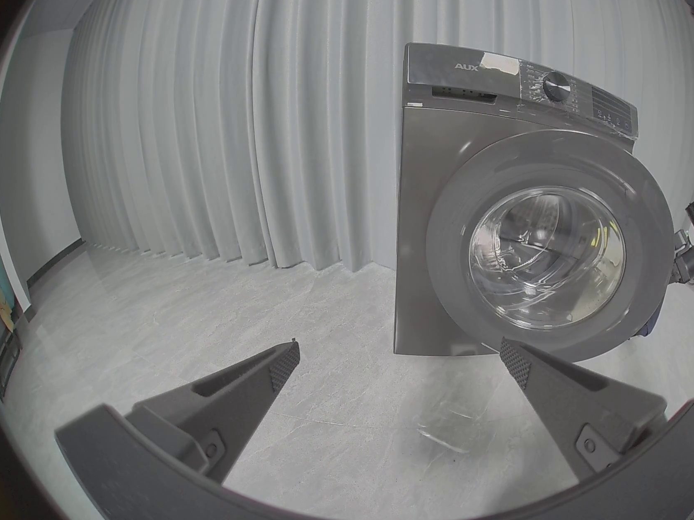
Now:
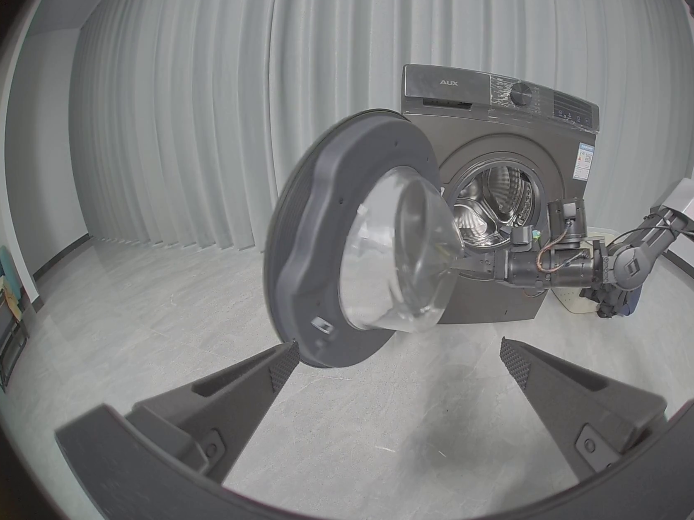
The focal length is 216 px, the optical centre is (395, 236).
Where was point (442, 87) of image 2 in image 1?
[457, 72]
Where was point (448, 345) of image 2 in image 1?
[456, 381]
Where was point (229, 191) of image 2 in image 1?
[213, 198]
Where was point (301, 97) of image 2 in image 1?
[288, 93]
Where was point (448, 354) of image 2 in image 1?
[456, 393]
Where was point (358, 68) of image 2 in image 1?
[352, 59]
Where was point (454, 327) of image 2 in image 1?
[462, 359]
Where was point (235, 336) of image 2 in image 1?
[217, 366]
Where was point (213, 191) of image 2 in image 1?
[197, 199]
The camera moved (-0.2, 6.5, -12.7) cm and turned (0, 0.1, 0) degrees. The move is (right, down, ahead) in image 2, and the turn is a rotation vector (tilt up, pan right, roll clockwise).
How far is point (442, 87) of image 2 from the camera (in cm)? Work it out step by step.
In image 1: (457, 72)
Lens distortion: too large to triangulate
Depth ≈ 44.0 cm
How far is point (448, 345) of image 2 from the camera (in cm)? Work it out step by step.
In image 1: (456, 381)
Lens distortion: too large to triangulate
Depth ≈ 71.1 cm
